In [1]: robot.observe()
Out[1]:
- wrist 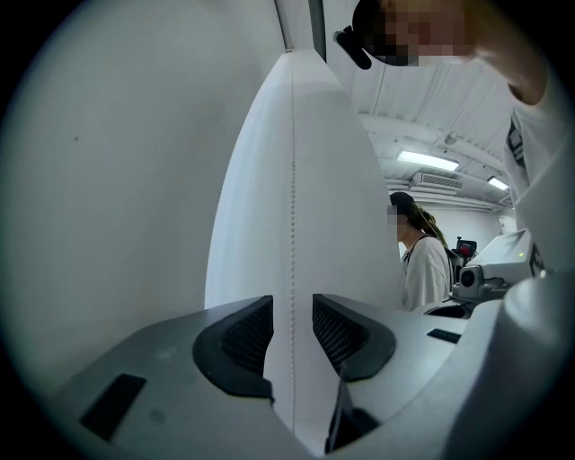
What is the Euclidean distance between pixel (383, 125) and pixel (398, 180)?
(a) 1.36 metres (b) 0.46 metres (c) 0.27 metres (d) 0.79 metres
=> a
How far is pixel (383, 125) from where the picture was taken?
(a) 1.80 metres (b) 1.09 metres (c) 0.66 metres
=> b
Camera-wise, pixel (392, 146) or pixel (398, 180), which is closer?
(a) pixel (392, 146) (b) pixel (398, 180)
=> a
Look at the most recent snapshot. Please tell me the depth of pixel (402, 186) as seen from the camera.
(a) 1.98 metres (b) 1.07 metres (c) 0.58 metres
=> a
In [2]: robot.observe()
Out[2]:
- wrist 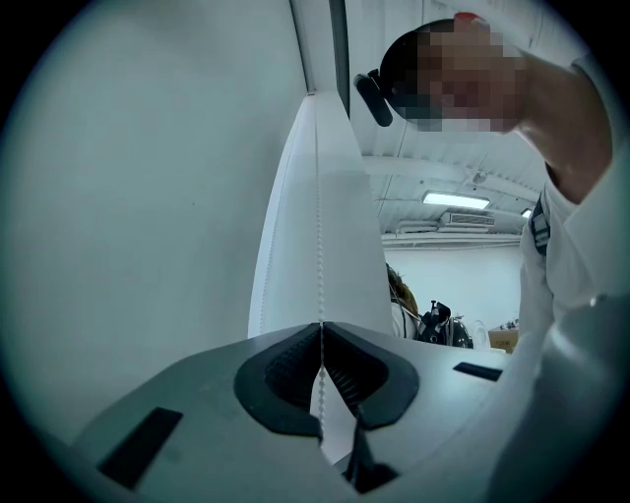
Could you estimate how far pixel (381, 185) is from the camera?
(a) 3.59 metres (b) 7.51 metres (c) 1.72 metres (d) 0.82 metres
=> c
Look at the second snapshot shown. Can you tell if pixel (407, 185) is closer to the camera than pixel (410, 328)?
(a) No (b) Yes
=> a
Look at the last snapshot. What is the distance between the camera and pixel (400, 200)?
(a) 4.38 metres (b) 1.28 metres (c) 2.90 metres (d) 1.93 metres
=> d
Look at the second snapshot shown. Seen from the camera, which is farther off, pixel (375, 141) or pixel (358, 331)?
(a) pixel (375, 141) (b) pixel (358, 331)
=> a
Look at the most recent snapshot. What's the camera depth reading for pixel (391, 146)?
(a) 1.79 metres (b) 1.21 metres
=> b
